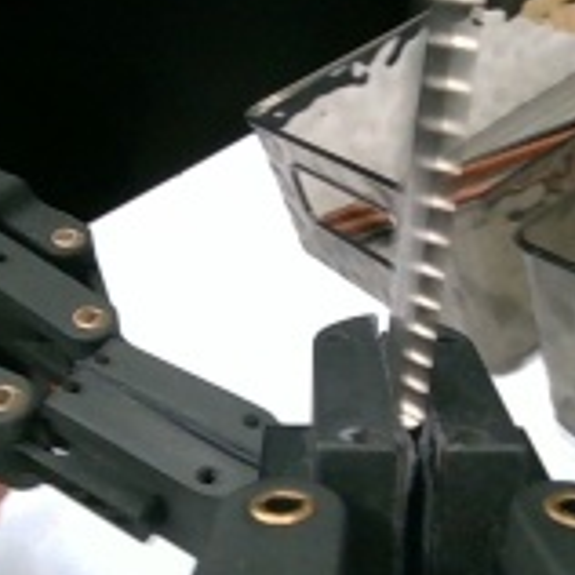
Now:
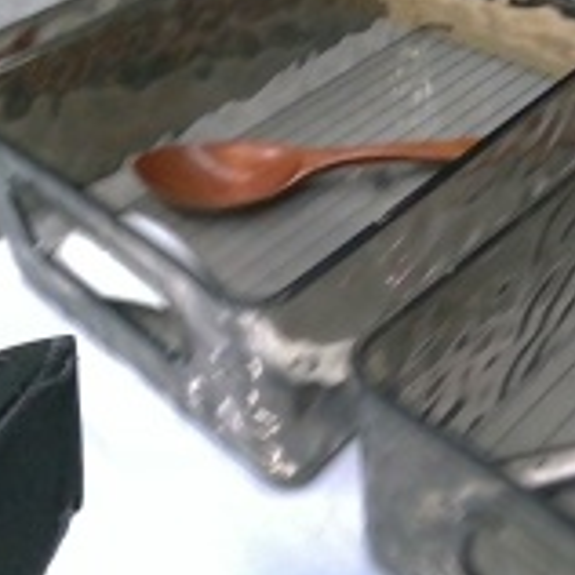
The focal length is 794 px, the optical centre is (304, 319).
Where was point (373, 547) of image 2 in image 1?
out of view
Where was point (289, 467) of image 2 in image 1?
out of view
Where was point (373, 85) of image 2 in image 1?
out of view
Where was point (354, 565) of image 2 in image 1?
out of view
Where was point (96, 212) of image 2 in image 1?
out of view
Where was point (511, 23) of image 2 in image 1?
out of view
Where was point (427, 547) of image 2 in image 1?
out of view
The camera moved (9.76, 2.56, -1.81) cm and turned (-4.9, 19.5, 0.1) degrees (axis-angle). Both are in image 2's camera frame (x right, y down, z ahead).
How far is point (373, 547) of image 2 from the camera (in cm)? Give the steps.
In image 1: out of view, so can't triangulate
Depth by eye ~ 20.4 cm
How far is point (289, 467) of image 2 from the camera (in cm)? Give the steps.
In image 1: out of view, so can't triangulate
Depth by eye ~ 22.0 cm
